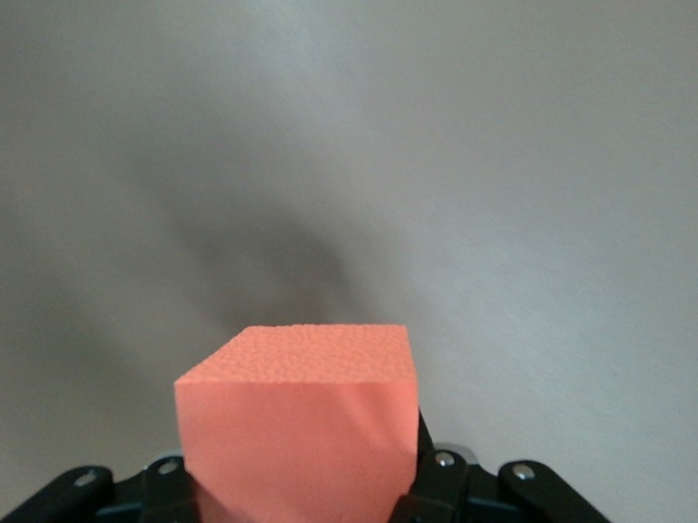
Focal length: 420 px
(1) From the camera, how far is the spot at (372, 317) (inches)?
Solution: Looks like 10.4 inches.
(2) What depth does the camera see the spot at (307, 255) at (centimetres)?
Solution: I'd estimate 26.7 centimetres.
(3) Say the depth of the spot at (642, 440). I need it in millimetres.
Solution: Roughly 248 millimetres.
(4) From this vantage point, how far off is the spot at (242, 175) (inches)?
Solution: Around 10.6 inches.
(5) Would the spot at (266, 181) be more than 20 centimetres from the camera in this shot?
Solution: yes
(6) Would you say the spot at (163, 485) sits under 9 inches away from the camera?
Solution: yes
